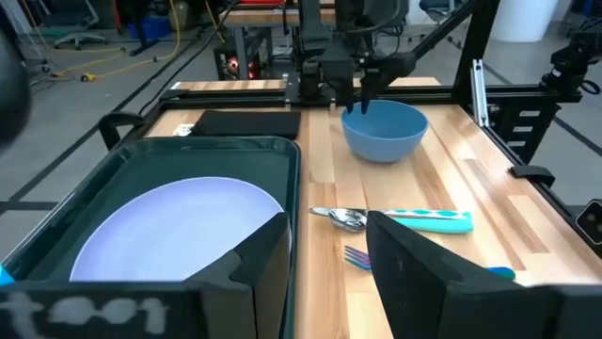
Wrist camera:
- Estimate how far the plate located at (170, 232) sits to the left or right of the gripper tips.
- 193 mm to the left
- With 380 mm more along my pointing direction, would I still be short of the plate? Yes or no?
- No
